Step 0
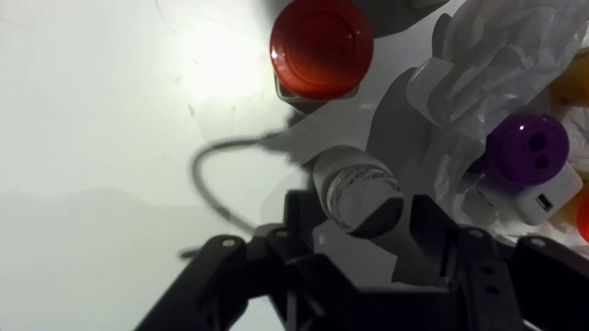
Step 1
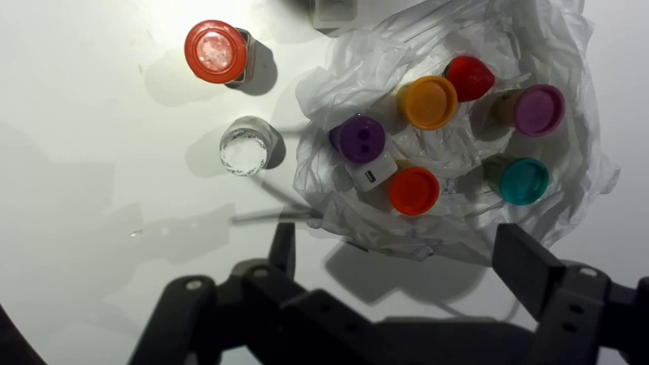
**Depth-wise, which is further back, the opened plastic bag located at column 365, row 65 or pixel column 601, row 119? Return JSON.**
{"estimate": "pixel column 601, row 119"}

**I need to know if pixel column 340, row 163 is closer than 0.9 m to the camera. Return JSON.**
{"estimate": true}

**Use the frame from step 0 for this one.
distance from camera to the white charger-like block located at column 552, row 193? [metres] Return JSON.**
{"estimate_m": 0.217}

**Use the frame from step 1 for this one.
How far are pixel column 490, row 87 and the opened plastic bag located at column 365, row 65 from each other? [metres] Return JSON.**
{"estimate_m": 0.155}

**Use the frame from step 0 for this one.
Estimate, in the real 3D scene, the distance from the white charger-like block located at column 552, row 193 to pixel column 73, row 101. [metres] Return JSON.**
{"estimate_m": 0.337}

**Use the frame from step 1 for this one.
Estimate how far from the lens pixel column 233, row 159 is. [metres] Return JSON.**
{"estimate_m": 0.314}

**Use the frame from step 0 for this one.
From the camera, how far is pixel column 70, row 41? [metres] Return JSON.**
{"estimate_m": 0.240}

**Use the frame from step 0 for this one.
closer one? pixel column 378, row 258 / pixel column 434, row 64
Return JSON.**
{"estimate": "pixel column 434, row 64"}

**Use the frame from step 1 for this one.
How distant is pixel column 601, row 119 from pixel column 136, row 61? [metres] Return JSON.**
{"estimate_m": 0.510}

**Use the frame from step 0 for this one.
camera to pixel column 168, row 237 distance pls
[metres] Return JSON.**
{"estimate_m": 0.271}

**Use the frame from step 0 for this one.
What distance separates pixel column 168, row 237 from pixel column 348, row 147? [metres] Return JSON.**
{"estimate_m": 0.160}

